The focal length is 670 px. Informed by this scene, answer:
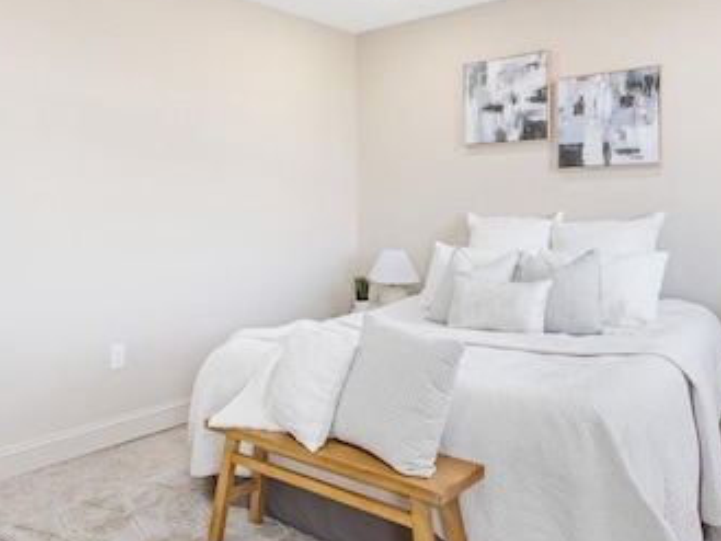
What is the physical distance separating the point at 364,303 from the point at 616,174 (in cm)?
173

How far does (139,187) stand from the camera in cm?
344

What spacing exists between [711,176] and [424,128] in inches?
67.3

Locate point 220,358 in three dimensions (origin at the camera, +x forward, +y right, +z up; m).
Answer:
(2.71, -0.59, -0.36)

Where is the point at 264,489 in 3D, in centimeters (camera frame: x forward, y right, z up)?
(260, -38, -84)

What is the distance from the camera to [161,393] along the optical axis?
364 cm

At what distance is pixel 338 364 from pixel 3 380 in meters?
1.70

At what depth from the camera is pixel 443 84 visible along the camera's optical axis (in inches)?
178

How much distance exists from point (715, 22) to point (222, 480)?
332cm

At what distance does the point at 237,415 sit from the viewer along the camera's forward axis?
233 cm

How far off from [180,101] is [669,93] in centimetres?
265

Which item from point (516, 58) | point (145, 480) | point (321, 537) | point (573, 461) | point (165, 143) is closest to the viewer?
point (573, 461)

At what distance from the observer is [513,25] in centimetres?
423

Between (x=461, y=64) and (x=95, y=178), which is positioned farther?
(x=461, y=64)

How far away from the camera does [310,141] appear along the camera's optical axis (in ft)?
15.1

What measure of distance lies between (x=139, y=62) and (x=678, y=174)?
293cm

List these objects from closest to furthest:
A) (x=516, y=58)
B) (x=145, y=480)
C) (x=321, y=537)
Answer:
(x=321, y=537) → (x=145, y=480) → (x=516, y=58)

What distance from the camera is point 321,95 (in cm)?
466

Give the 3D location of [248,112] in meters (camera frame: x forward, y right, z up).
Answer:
(4.10, -0.72, 1.00)

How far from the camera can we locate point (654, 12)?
3.81 metres

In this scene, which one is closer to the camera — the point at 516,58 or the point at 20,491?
the point at 20,491

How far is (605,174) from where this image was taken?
4.02 m

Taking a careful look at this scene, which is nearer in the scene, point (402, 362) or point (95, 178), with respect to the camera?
point (402, 362)
